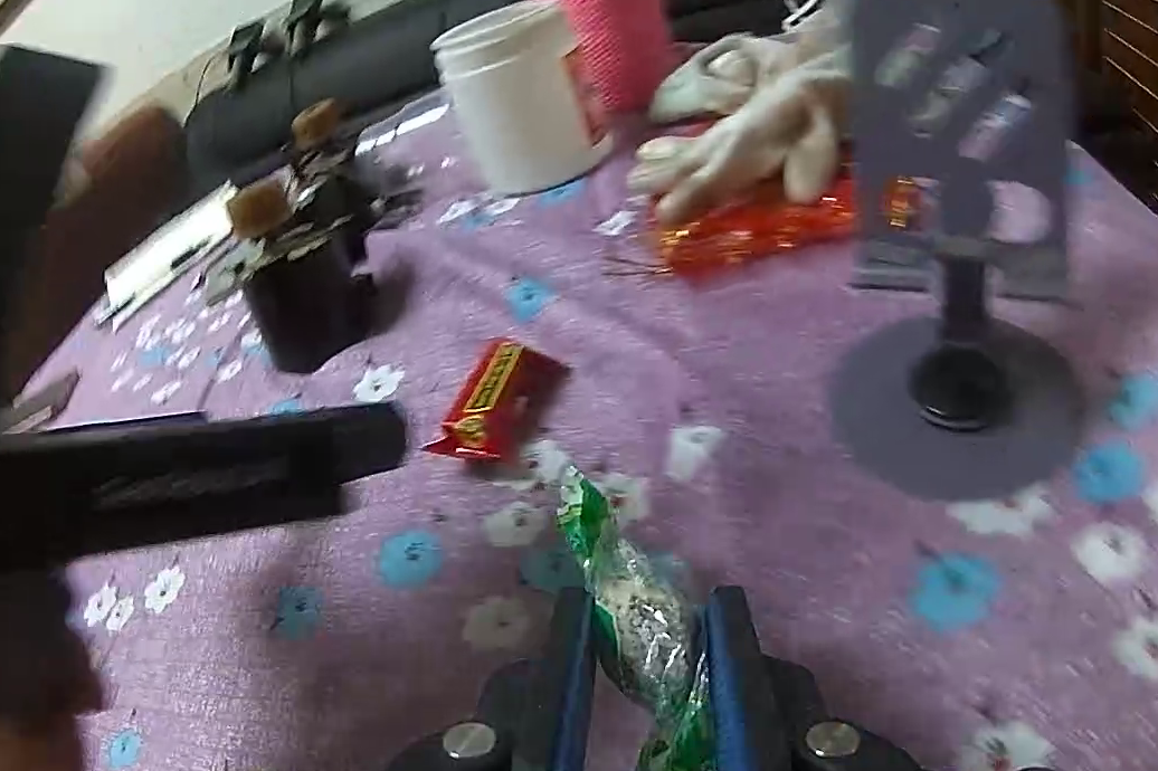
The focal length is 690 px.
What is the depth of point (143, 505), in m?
0.09
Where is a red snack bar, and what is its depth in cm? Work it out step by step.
Pixel: (509, 383)
Edge pixels: (463, 388), (526, 428)
Size in the image = sqrt((526 - 463)**2 + (428 - 388)**2) = 75 px
Actual size ~ 2.7 cm
Distance = focal length * actual size / size in the image = 690 * 2.7 / 75 = 24.8 cm
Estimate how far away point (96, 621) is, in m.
0.23
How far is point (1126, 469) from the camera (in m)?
0.16
